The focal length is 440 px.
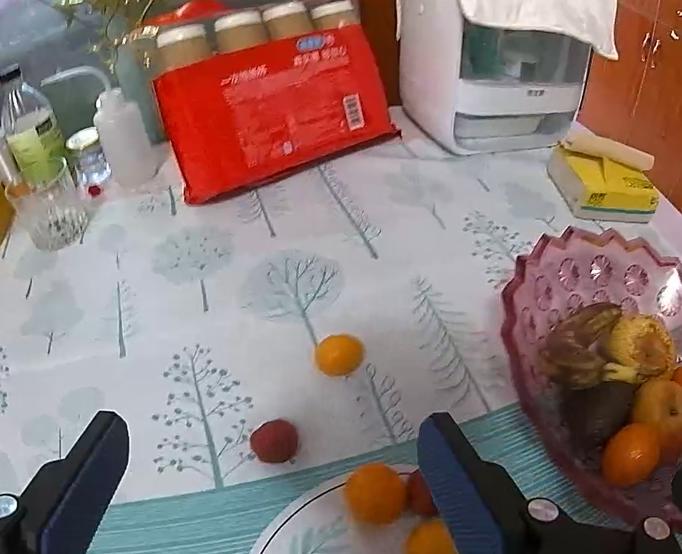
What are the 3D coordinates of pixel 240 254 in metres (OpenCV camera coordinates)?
(-0.099, -0.023, 0.428)

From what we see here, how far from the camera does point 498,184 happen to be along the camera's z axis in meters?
0.525

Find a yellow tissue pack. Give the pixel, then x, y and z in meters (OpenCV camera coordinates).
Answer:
(603, 180), at (0.324, -0.119, 0.459)

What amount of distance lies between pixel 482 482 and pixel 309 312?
0.303 m

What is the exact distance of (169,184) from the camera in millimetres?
518

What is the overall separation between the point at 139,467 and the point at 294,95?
40.7 centimetres

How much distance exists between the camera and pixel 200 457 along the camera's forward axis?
283 millimetres

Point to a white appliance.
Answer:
(492, 55)

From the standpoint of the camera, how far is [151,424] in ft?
0.978

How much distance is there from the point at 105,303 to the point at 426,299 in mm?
303

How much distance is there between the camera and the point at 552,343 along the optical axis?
0.295m

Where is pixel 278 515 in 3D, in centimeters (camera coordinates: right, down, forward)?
(-3.7, 15.7, 25.8)

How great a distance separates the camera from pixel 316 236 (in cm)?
44.9

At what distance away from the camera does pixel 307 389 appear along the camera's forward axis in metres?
0.327

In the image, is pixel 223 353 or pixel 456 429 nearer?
pixel 456 429

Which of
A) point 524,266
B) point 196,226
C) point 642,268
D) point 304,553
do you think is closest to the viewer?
point 304,553

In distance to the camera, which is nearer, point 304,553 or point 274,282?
point 304,553

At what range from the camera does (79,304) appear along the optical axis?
37.8 cm

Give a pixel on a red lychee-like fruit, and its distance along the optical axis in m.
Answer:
(272, 441), 0.270 m

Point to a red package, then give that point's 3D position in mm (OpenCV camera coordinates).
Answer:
(278, 116), at (-65, -180, 465)

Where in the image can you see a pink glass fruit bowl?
(550, 284)

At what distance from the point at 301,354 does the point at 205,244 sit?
16.9cm
